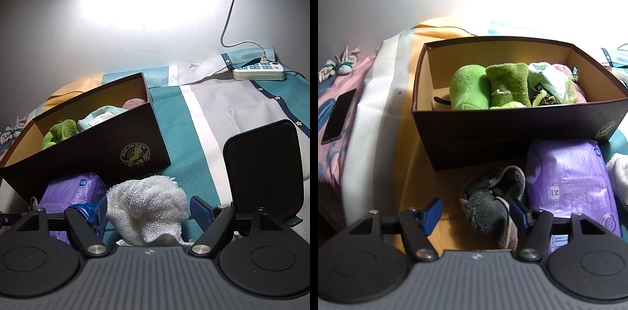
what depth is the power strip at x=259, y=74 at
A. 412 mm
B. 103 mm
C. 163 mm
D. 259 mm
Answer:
A
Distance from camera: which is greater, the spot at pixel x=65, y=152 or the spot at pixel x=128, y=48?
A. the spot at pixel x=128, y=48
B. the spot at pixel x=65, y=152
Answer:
A
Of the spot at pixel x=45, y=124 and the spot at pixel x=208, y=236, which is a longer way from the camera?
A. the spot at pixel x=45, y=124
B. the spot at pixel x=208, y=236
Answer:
A
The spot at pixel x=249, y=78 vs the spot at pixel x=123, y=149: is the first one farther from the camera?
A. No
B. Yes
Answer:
B
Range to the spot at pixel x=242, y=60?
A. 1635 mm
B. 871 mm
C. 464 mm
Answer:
C
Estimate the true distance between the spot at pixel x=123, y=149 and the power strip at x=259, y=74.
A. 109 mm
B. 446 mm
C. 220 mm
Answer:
B
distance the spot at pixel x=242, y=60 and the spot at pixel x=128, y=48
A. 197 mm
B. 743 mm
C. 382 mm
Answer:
C
